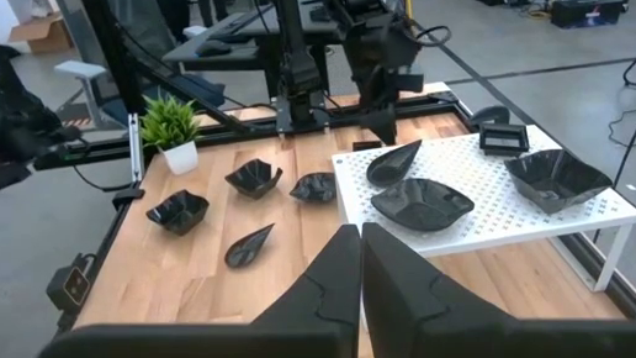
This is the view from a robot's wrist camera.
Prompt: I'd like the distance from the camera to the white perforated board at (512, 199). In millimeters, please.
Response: 476

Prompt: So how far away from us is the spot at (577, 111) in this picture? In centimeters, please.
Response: 249.3

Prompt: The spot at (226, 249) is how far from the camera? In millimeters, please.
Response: 650

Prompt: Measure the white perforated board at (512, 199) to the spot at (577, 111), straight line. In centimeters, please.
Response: 250.3

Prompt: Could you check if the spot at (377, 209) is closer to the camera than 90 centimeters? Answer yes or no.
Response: Yes

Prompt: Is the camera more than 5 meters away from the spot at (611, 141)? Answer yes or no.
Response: No

